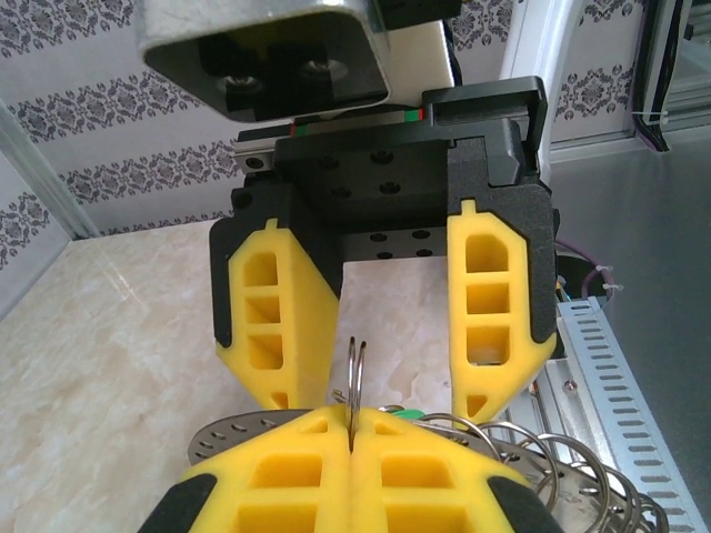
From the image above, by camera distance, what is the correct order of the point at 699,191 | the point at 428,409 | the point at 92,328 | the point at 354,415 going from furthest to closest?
the point at 92,328 > the point at 699,191 > the point at 428,409 > the point at 354,415

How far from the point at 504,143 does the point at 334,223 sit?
0.221 feet

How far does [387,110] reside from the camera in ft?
0.455

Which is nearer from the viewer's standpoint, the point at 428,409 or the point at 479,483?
the point at 479,483

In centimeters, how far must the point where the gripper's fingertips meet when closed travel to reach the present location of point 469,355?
4.1

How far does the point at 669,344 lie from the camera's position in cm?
39.3

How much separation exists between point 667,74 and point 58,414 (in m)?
0.885

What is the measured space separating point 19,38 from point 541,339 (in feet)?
2.834

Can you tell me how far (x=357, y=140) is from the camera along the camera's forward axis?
0.130m

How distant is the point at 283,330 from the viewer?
12.4cm

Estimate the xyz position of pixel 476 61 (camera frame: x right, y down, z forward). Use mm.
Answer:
(183, -298, 620)

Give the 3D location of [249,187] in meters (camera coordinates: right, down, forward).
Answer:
(-0.031, -0.026, 0.137)

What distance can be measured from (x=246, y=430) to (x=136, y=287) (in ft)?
2.030

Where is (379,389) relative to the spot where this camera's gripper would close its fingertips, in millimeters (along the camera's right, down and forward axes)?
(30, 83, 336)

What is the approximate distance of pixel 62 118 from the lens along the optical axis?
0.744 m

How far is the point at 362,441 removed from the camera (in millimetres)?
74

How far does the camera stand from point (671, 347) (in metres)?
0.390

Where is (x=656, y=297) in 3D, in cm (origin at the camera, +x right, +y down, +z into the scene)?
(30.9, 2.7, 43.4)

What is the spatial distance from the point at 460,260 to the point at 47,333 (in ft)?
2.299

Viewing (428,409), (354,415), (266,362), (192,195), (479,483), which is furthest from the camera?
(192,195)

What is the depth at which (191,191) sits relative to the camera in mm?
817

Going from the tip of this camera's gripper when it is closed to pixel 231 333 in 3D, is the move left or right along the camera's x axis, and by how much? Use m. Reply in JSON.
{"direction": "left", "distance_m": 0.035}

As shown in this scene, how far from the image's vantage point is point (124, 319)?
2.002 feet

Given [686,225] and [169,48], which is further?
[686,225]

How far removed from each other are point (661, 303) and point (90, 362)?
660 millimetres

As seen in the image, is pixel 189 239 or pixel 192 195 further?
pixel 192 195

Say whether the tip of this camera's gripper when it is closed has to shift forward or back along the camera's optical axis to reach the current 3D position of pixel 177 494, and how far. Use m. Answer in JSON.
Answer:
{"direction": "back", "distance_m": 0.034}
